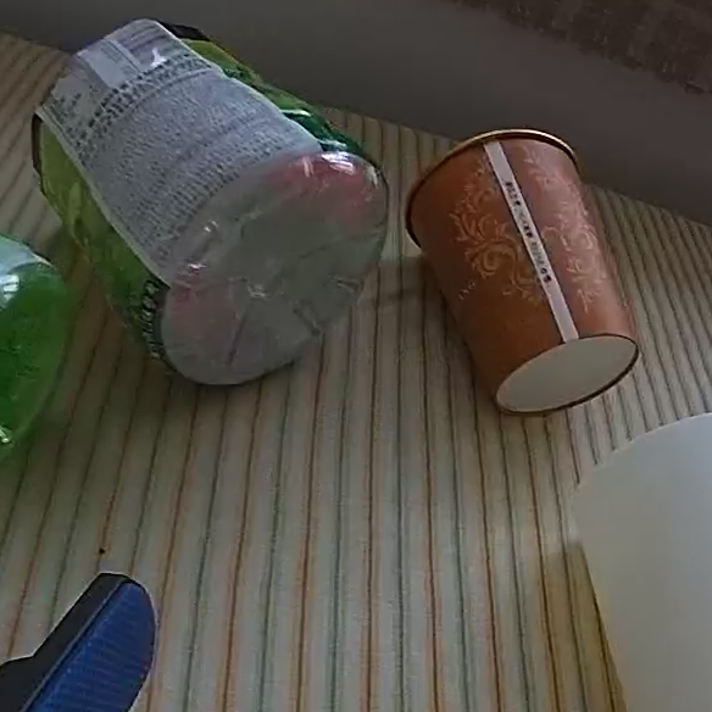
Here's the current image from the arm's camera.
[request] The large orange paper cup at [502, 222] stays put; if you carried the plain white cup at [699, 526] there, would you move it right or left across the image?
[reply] left
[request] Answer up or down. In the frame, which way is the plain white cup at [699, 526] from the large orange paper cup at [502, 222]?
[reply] down
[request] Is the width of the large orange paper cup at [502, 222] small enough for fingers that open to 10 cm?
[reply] yes
